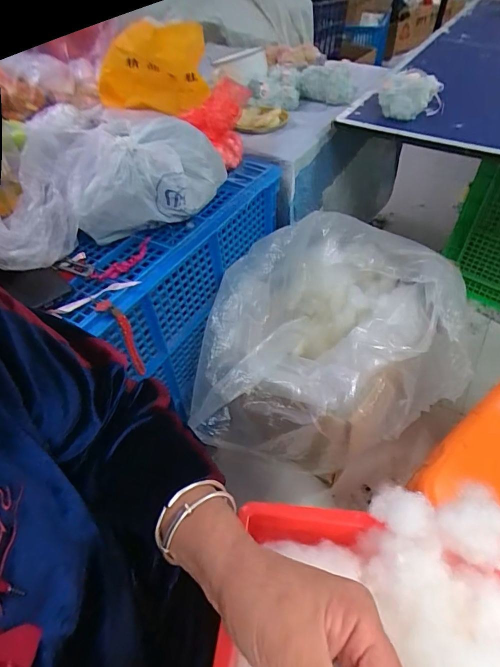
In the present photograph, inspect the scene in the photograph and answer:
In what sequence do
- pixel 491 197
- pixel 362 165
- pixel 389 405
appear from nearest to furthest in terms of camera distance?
pixel 389 405 → pixel 491 197 → pixel 362 165

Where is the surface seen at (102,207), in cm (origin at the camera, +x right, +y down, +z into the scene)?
(-20.9, -17.9, 56.8)

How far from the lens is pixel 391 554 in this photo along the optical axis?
0.315m

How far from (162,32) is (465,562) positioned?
881mm

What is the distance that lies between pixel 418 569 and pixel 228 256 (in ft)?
1.853

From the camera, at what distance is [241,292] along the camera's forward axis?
69.3 centimetres

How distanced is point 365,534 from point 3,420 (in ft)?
0.983

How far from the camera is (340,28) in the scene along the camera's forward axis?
1365mm

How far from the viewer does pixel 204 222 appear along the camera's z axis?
655 mm

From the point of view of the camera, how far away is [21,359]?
28.1 centimetres

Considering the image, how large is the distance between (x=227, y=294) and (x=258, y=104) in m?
0.530

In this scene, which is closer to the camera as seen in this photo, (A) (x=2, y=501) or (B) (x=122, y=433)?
(A) (x=2, y=501)

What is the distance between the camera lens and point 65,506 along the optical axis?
1.024 feet

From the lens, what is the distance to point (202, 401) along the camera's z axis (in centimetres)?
68.6

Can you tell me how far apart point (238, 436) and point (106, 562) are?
374 millimetres

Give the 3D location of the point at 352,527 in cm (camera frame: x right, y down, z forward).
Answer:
(9.0, 17.0, 35.0)

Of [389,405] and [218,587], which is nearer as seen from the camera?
[218,587]

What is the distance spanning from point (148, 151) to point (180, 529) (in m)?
0.490

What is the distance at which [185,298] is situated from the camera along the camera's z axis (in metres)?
0.665

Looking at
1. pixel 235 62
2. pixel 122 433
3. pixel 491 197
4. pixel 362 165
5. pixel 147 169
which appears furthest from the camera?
pixel 362 165

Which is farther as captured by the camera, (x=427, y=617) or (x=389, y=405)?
(x=389, y=405)

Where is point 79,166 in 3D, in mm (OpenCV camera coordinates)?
(-244, -239, 572)

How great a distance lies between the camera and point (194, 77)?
77.2 centimetres
